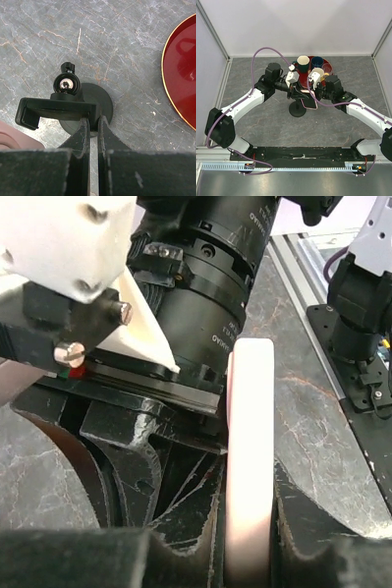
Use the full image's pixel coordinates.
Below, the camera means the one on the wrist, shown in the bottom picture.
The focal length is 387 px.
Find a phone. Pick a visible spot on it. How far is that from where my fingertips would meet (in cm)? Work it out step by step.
Where the fingertips would meet: pixel (249, 463), depth ≈ 14.9 cm
Phone: pixel (249, 434), depth ≈ 10.3 cm
Forward = object depth - fingertip depth = 10.3 - 14.9 = -4.6 cm
Right of the fingertips ≈ 0.0 cm
Down from the fingertips ≈ -1.4 cm
Total distance = √(forward² + right² + down²) = √((-4.6)² + 0.0² + (-1.4)²) = 4.8 cm
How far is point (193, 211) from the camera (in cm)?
15.4
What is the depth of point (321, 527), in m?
0.08
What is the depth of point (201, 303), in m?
0.15
